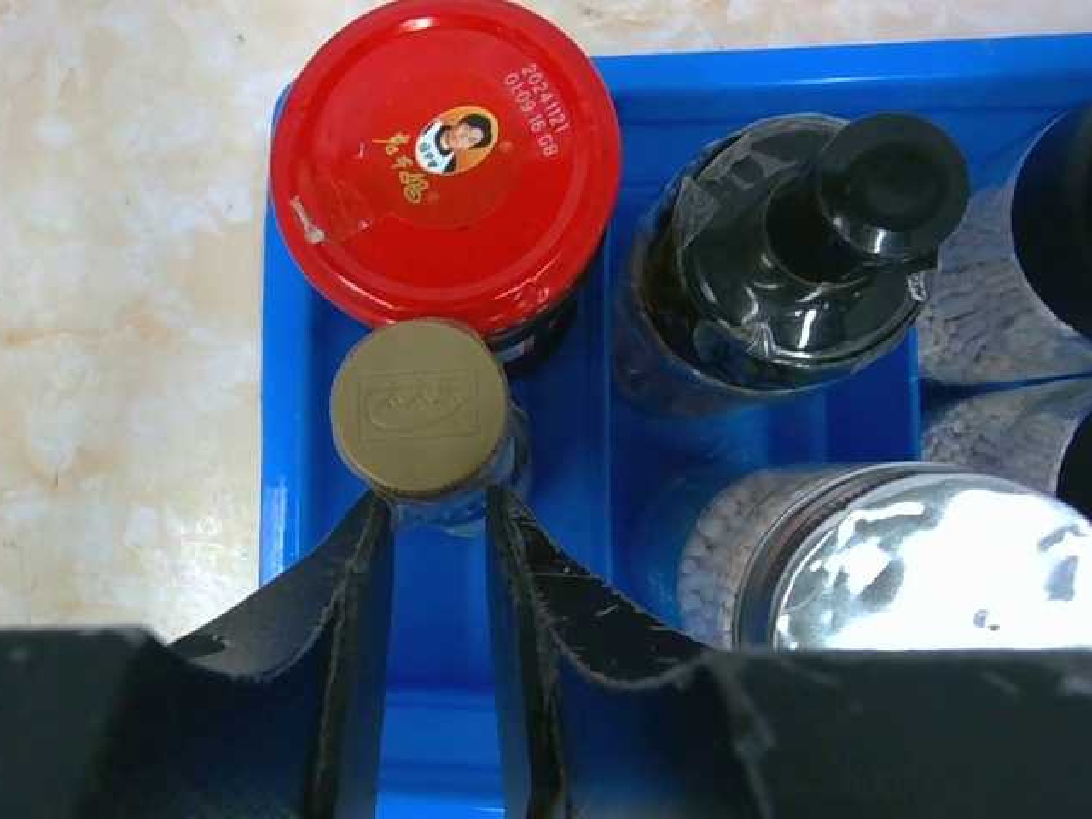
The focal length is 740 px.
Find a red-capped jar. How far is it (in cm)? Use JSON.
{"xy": [444, 145], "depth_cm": 13.3}
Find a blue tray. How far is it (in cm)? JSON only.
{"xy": [992, 86], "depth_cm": 18.0}
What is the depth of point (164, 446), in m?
0.28
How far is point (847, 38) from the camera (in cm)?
26.6
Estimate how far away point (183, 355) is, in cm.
28.6
